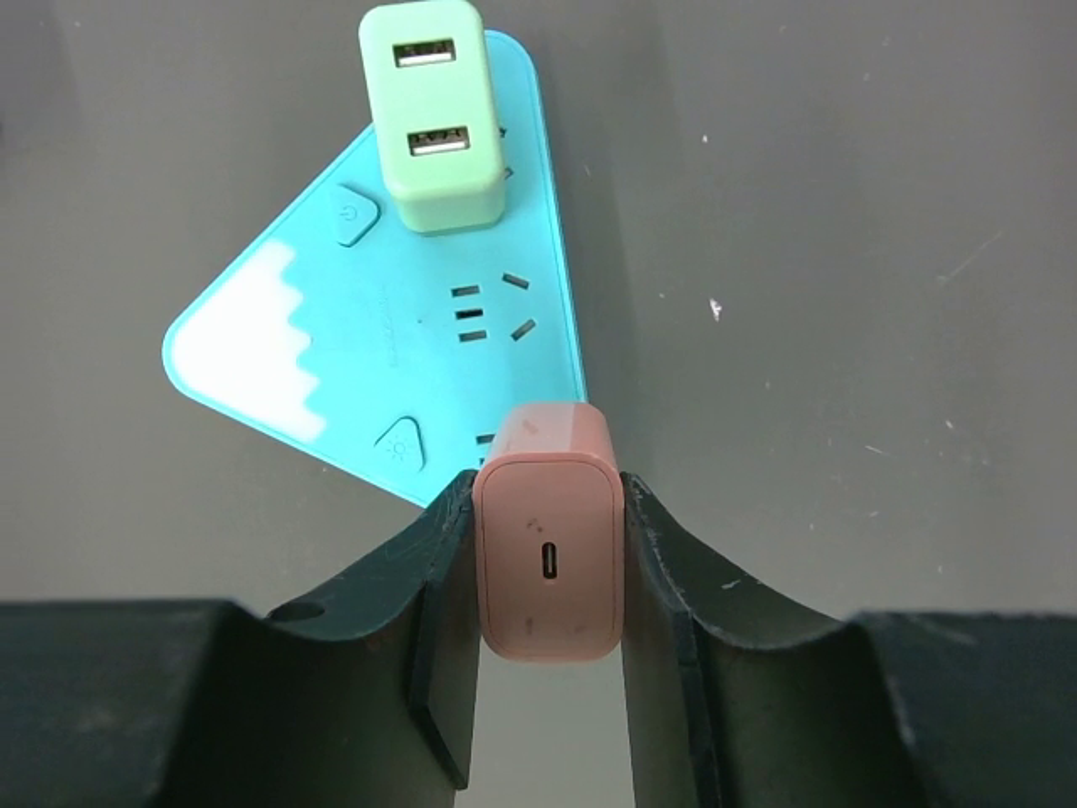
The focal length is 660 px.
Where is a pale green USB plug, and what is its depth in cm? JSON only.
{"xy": [424, 49], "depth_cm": 13.5}
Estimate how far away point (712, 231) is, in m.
0.202
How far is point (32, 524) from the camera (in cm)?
25.9
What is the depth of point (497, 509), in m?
0.119
